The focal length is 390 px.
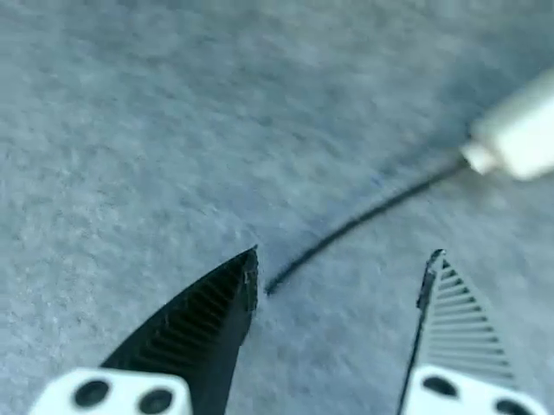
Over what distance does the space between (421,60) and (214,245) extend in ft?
0.403

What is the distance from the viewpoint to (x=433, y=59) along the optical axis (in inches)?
6.27

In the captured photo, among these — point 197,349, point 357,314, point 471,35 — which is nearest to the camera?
point 197,349

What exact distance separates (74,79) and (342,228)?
0.478 ft

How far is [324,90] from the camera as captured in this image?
6.64 inches

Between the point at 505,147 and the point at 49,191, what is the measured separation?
206mm

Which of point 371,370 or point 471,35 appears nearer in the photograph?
point 471,35

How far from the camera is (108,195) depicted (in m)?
0.197

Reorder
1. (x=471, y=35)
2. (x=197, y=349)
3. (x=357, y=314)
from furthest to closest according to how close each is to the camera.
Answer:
1. (x=357, y=314)
2. (x=471, y=35)
3. (x=197, y=349)

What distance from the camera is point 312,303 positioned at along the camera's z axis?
18.6 cm

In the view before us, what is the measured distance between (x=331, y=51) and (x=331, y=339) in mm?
131

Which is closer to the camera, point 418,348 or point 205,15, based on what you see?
point 418,348

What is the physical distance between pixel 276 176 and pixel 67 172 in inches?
4.21

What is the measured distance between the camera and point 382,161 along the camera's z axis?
16.9cm

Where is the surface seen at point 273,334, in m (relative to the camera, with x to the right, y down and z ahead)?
(-0.001, 0.061, 0.193)

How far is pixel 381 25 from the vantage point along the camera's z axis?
0.526ft

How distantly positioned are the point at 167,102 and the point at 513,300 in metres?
0.177

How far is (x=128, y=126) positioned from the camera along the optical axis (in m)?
0.188

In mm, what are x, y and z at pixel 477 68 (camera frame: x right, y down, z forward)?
(81, -56, 157)

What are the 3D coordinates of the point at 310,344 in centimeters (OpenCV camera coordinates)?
(1.7, 6.6, 19.0)

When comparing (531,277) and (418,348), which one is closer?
(418,348)

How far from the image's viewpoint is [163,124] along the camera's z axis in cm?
18.5

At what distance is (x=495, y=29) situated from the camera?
154mm
